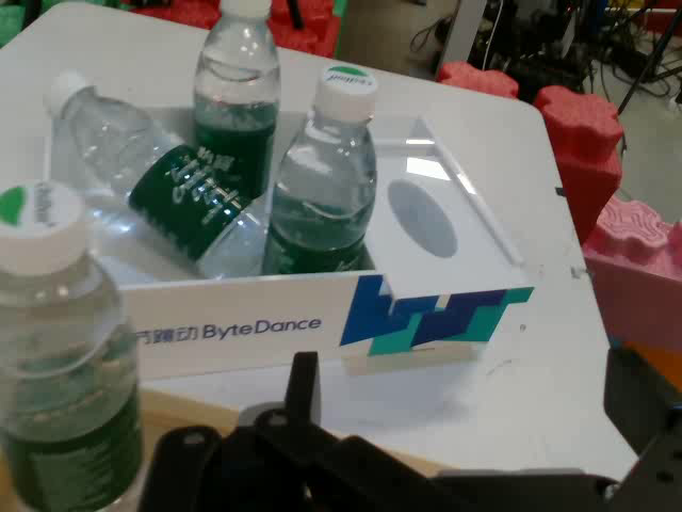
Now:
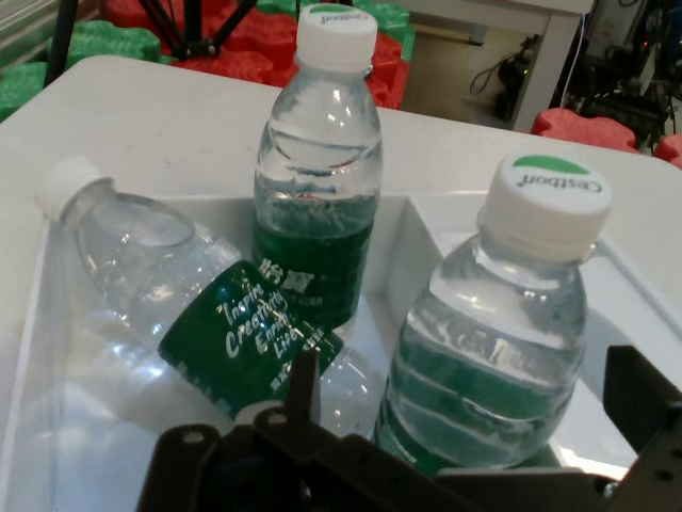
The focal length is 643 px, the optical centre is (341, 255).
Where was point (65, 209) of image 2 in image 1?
[64, 107]
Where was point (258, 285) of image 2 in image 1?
[195, 160]
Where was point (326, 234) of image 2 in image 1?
[241, 128]
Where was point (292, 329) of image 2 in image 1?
[216, 188]
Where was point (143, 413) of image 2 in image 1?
[117, 252]
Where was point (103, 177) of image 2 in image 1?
[90, 86]
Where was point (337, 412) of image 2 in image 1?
[246, 241]
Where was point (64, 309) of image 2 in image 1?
[59, 182]
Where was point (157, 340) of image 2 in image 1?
[128, 194]
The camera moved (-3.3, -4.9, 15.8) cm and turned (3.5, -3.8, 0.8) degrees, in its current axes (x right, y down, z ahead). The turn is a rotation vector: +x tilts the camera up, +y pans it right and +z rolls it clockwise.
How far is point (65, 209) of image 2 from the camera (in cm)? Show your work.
Same point in image 1: (64, 107)
Lens distortion: small
Corrected for the turn = (64, 107) rotated by (-3.5, 3.8, -0.8) degrees = (114, 155)
Disparity in y = 155 - 209 = -54 px
Pixels from centre = 155 - 255 = -100 px
Depth = (focal length * move down - pixels from centre * move ahead) / disparity = (643 * (-4.9) - (-100) * 15.8) / (-54) = (-3150.7 - (-1580)) / (-54) = -1570.7 / (-54) = 29.1 cm
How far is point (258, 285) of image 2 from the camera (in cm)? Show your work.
Same point in image 1: (195, 160)
Lens distortion: small
Corrected for the turn = (195, 160) rotated by (-3.5, 3.8, -0.8) degrees = (239, 202)
Disparity in y = 202 - 285 = -83 px
Pixels from centre = 202 - 255 = -53 px
Depth = (focal length * move down - pixels from centre * move ahead) / disparity = (643 * (-4.9) - (-53) * 15.8) / (-83) = (-3150.7 - (-837.4)) / (-83) = -2313.3 / (-83) = 27.9 cm
